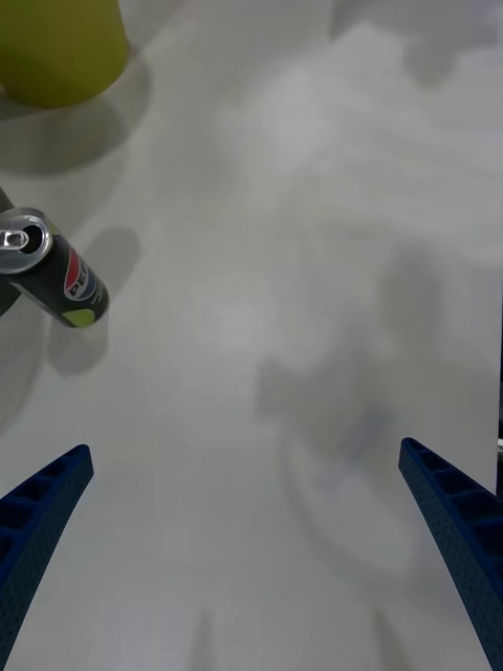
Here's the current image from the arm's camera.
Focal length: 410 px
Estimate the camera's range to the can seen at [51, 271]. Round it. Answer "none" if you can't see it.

Roughly 29 centimeters.

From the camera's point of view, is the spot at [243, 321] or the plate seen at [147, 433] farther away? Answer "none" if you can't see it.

none

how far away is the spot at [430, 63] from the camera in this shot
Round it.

Roughly 45 centimeters.

